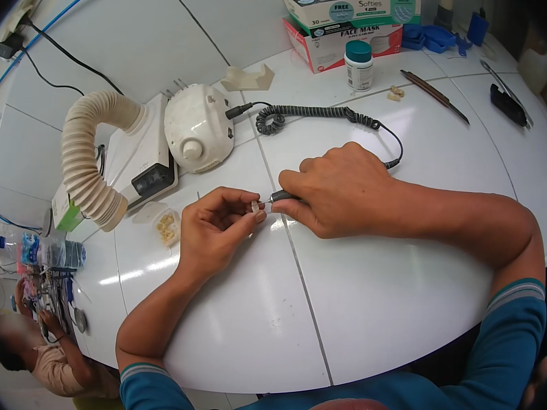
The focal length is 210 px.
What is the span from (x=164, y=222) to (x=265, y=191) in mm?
190

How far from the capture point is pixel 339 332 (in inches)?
9.11

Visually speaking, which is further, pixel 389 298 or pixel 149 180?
pixel 149 180

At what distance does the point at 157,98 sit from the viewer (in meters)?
0.353

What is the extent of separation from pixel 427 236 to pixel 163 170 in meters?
0.376

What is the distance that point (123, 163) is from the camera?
0.332 metres

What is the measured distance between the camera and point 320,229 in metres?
0.230

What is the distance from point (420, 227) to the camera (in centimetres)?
17.6

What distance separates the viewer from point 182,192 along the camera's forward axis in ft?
1.171

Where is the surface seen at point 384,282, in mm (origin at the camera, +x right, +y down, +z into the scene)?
(140, 96, 227)

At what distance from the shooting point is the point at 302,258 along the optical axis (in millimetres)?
270

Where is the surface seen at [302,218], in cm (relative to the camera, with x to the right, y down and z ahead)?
(3.3, 1.6, 24.1)

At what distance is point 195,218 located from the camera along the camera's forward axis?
0.240 meters

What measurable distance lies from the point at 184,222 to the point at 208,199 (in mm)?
41

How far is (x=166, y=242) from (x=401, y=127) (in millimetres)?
931

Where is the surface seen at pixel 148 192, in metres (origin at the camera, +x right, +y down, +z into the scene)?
(-0.218, -0.024, 0.327)

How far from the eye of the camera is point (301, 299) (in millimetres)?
258

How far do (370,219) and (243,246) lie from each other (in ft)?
0.572

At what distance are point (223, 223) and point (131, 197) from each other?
0.640 ft
